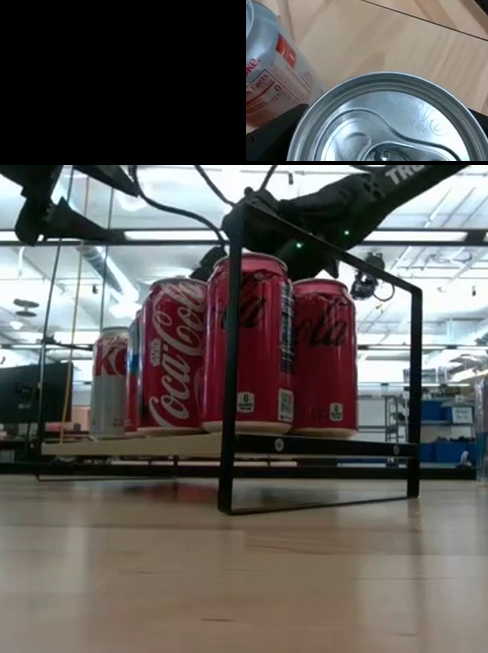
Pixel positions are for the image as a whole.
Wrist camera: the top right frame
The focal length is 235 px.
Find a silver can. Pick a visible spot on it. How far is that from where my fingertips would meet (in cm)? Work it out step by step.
Where the fingertips would meet: at (381, 111), depth ≈ 10.9 cm
Silver can: at (391, 141), depth ≈ 6.7 cm
Ahead = object depth - fingertip depth = 6.7 - 10.9 = -4.2 cm
Right of the fingertips ≈ -0.1 cm
Down from the fingertips ≈ 0.1 cm
Distance = sqrt(ahead^2 + right^2 + down^2) = sqrt((-4.2)^2 + (-0.1)^2 + 0.1^2) = 4.2 cm
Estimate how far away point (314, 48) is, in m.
0.25
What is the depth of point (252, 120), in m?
0.14
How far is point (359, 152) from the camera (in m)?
0.07
